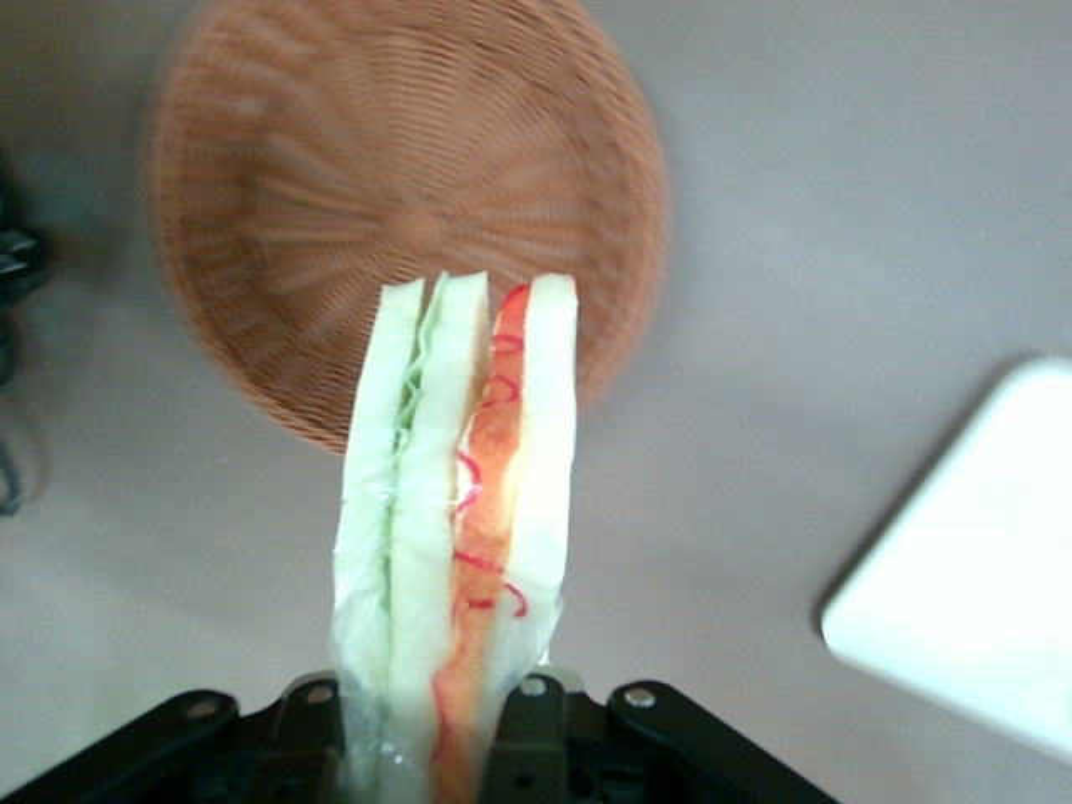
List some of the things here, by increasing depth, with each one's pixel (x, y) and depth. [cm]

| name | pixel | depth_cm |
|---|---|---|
| brown wicker basket | [309, 158] | 39.4 |
| black cable | [22, 257] | 40.7 |

